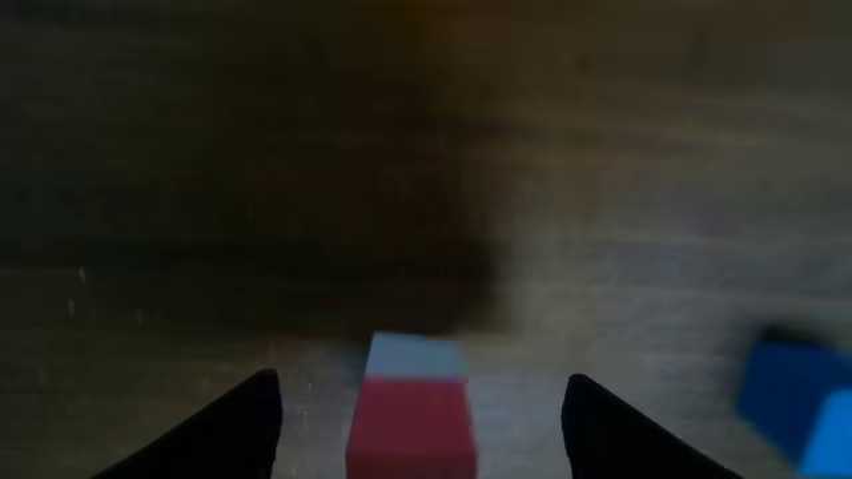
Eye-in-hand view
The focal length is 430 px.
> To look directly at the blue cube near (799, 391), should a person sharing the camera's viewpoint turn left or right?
right
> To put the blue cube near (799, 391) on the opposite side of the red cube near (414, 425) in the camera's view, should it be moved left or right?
left
